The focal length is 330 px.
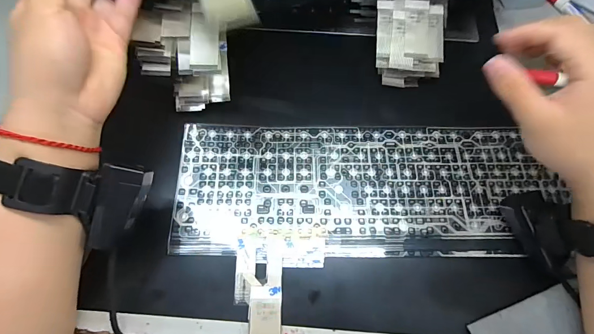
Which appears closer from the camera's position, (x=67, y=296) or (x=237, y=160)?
(x=67, y=296)

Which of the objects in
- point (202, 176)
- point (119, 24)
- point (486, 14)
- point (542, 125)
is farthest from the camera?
point (486, 14)

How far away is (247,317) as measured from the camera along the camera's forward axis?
0.291 metres

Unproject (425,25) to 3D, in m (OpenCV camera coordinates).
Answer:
(0.146, -0.159, 0.367)

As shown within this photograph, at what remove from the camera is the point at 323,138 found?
0.355 m

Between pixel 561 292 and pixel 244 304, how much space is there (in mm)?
291

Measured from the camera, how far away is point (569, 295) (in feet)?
0.969

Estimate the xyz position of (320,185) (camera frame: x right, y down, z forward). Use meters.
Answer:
(0.024, 0.019, 0.334)

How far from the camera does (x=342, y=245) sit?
31.1cm

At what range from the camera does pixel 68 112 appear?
24.3 centimetres

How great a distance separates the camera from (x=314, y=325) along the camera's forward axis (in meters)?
0.288

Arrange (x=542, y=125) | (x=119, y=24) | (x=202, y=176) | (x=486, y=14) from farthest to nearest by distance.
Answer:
(x=486, y=14) → (x=202, y=176) → (x=119, y=24) → (x=542, y=125)

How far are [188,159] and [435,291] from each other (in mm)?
275

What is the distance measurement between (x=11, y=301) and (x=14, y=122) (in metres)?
0.128

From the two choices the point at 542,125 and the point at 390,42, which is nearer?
the point at 542,125

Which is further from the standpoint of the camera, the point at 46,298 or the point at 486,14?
the point at 486,14

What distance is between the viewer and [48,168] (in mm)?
231

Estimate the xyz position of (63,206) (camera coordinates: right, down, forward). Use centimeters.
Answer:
(-17.2, 3.0, 24.2)

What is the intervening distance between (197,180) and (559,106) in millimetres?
315

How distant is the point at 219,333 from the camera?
11.30 inches

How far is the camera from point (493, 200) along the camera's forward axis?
1.084 feet

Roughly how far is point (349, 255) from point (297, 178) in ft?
0.301

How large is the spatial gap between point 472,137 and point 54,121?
39.0cm
